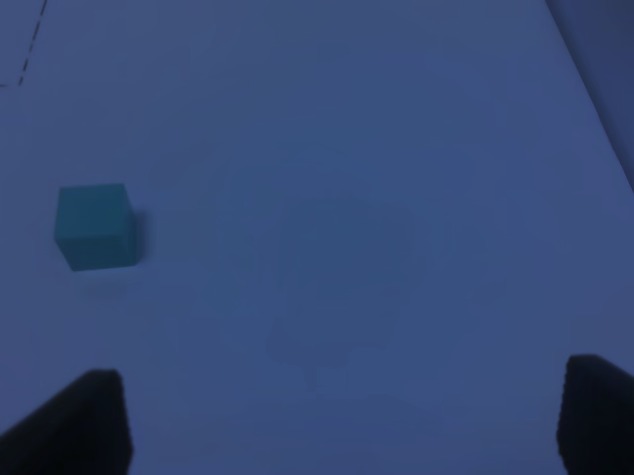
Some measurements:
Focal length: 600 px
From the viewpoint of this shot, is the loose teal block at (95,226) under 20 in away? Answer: Yes.
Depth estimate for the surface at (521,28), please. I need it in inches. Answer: 23.1 in.
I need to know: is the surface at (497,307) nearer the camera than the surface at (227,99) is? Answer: Yes.
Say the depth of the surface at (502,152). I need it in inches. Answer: 19.2 in.
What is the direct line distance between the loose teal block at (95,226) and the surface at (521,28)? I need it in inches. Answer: 17.2 in.
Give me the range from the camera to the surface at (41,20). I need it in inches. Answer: 21.8 in.
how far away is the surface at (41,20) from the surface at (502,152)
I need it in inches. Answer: 16.7 in.
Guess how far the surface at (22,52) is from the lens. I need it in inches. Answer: 20.7 in.
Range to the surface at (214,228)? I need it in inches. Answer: 17.0 in.
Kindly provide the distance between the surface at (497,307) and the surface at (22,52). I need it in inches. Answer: 17.5 in.
